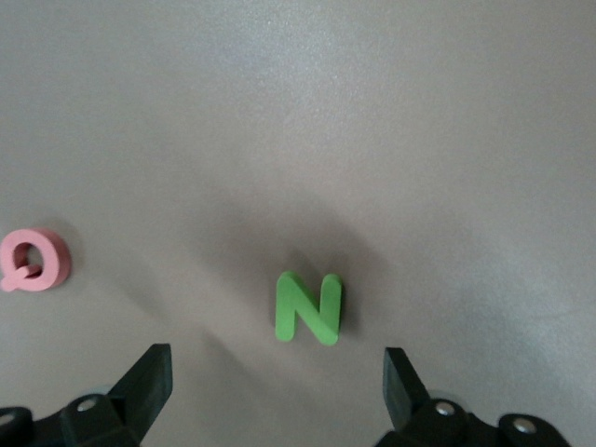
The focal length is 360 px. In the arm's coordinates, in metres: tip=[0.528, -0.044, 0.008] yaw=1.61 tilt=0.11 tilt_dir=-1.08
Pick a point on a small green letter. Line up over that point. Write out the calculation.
Small green letter: at (296, 300)
Where the gripper would land: (283, 349)
Offset right in the image ≈ 0.008 m
Offset up in the image ≈ 0.028 m
Image right, in the arm's axes = (cos(yaw), sin(yaw)) = (cos(1.61), sin(1.61)) = (-0.039, 0.999)
Image up, in the arm's axes = (-sin(yaw), cos(yaw)) = (-0.999, -0.039)
Move = offset right * image right + offset up * image up = 0.008 * (-0.039, 0.999) + 0.028 * (-0.999, -0.039) = (-0.028, 0.007) m
Goal = tip + move = (0.528, -0.044) + (-0.028, 0.007) = (0.500, -0.037) m
Length of the move = sqrt((-0.028)^2 + 0.007^2) = 0.029 m
Lined up already (within 0.02 m)? 0.029 >= 0.02, so no
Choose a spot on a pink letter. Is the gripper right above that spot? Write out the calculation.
Pink letter: at (33, 278)
Where the gripper would land: (283, 349)
Offset right in the image ≈ -0.126 m
Offset up in the image ≈ 0.036 m
Image right, in the arm's axes = (cos(yaw), sin(yaw)) = (cos(1.61), sin(1.61)) = (-0.039, 0.999)
Image up, in the arm's axes = (-sin(yaw), cos(yaw)) = (-0.999, -0.039)
Move = offset right * image right + offset up * image up = -0.126 * (-0.039, 0.999) + 0.036 * (-0.999, -0.039) = (-0.031, -0.127) m
Goal = tip + move = (0.528, -0.044) + (-0.031, -0.127) = (0.497, -0.171) m
Length of the move = sqrt((-0.031)^2 + (-0.127)^2) = 0.131 m
Lined up (within 0.02 m)? 0.131 >= 0.02, so no
